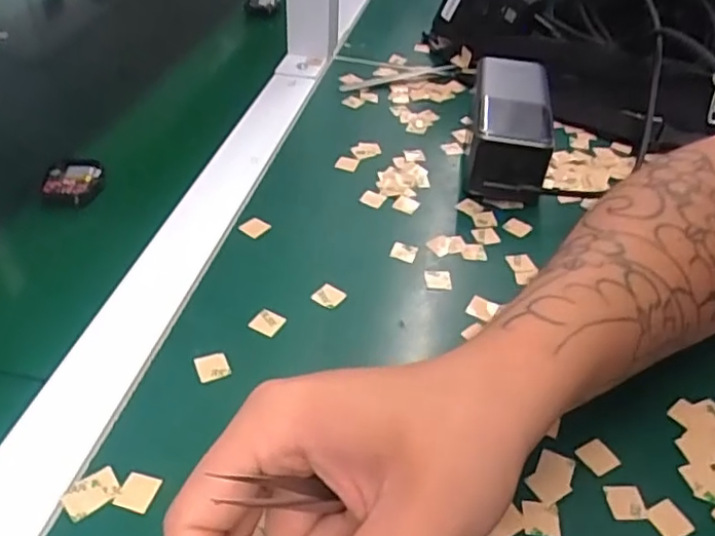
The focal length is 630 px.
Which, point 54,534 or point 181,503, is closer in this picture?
point 181,503

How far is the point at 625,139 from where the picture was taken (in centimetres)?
51.5

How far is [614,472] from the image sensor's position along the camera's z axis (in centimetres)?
28.8

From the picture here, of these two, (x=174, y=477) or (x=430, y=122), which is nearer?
(x=174, y=477)

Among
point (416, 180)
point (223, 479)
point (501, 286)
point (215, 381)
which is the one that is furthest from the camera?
point (416, 180)

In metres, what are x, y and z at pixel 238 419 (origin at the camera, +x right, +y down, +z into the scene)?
(-0.037, 0.047, 0.196)

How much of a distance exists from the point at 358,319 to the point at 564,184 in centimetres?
20.7

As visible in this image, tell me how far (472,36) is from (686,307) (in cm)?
37.9

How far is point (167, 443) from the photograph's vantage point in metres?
0.287

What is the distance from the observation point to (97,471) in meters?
0.273

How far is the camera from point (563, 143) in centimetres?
52.9

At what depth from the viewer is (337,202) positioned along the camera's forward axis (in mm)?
434

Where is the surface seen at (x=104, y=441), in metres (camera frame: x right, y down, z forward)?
(-0.114, 0.078, 0.284)

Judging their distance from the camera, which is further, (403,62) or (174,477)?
(403,62)

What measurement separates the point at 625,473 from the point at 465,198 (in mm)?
214

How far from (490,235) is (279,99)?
26.9 cm

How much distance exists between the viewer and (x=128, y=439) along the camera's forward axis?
0.285 meters

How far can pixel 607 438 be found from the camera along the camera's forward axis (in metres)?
0.303

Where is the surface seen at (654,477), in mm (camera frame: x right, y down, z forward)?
(136, 96, 289)

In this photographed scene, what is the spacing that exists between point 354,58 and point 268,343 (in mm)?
375

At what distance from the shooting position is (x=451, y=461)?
7.53 inches

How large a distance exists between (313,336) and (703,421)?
0.201 metres

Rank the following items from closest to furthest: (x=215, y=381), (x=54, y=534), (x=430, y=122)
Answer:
(x=54, y=534) → (x=215, y=381) → (x=430, y=122)
